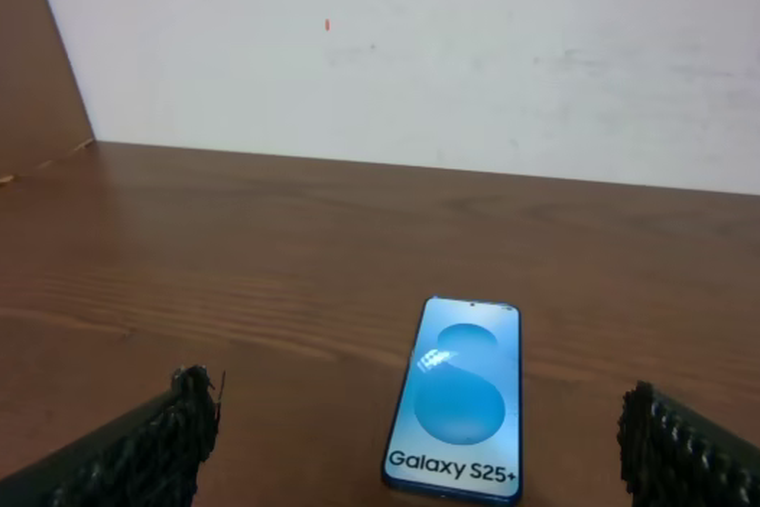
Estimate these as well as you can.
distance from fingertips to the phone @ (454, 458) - 18 cm
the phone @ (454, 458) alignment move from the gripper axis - right: 2 cm and down: 14 cm
